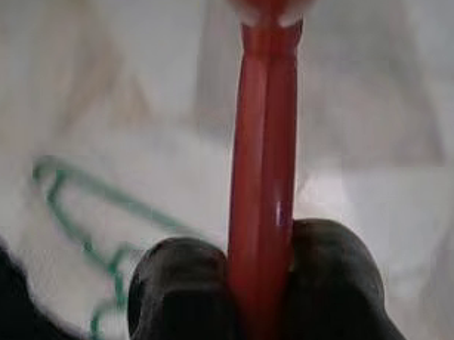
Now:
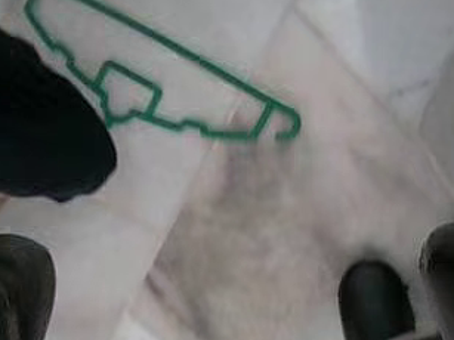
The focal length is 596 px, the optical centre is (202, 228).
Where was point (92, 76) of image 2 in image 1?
[108, 259]
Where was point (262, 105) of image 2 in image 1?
hidden
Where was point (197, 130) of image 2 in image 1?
hidden
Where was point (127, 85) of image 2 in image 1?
hidden
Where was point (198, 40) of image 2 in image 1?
[209, 230]
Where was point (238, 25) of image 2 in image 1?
hidden
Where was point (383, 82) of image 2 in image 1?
[382, 269]
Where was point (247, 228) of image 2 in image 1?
out of view
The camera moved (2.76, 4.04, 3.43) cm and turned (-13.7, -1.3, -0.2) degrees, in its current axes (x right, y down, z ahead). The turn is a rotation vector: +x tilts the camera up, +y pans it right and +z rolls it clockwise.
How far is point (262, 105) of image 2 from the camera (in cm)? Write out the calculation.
Match in image 1: hidden, so can't triangulate
Depth ≈ 62.4 cm
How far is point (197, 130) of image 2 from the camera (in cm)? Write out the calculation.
Match in image 1: hidden, so can't triangulate
Depth ≈ 63.9 cm
